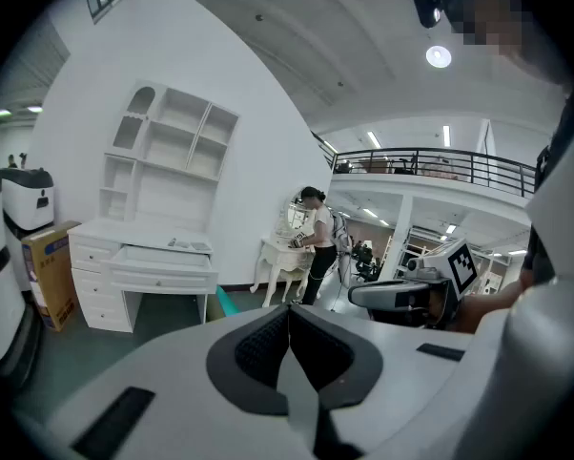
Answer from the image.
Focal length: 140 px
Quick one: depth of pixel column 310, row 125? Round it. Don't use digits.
Four hundred forty-nine centimetres
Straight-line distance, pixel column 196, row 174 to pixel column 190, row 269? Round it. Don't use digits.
Eighty centimetres
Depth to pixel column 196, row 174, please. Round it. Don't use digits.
One hundred three centimetres
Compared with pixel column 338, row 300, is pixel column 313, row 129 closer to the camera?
Nope
